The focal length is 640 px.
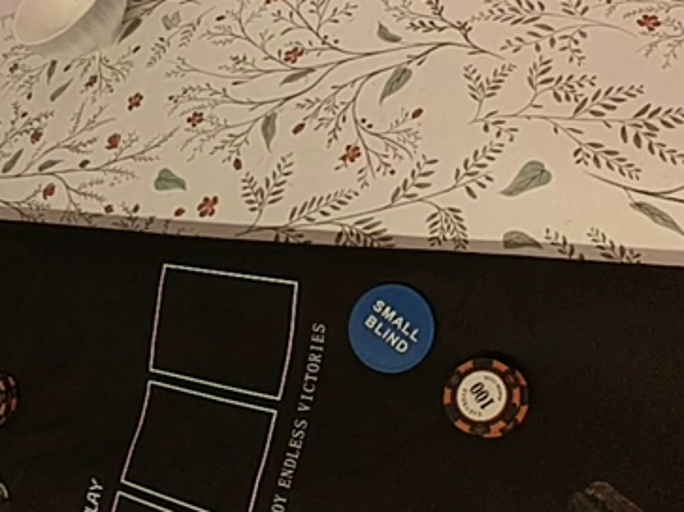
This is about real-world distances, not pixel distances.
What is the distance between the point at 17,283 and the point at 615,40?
47.1cm

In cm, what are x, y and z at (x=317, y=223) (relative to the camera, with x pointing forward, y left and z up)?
(40.6, 1.6, 2.1)

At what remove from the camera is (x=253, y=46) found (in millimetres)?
484

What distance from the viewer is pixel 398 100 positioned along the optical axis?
16.48 inches

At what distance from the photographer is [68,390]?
42.2 centimetres

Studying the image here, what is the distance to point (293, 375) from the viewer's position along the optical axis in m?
0.369

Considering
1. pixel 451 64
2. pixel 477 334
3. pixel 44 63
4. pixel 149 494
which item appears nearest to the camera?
pixel 477 334

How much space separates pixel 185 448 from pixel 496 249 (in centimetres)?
22.0

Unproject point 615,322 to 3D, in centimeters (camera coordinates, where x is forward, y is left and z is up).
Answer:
(31.2, -14.1, -3.6)

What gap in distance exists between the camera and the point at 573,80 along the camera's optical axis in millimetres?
379

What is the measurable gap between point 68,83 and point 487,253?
42.8 cm

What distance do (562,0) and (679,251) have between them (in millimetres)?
193

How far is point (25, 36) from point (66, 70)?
57 millimetres

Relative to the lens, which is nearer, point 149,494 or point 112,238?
point 149,494

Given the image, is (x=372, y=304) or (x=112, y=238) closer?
(x=372, y=304)

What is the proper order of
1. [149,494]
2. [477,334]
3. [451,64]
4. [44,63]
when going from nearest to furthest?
[477,334] < [149,494] < [451,64] < [44,63]

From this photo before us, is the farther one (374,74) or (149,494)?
(374,74)

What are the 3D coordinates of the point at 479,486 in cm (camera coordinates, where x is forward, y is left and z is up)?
(31.3, -7.2, -11.9)

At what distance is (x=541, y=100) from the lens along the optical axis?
1.253 feet

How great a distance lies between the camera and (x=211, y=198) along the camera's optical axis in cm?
44.3

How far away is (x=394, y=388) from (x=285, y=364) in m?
0.067

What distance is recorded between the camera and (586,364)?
312 millimetres

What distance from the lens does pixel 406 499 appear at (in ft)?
1.061
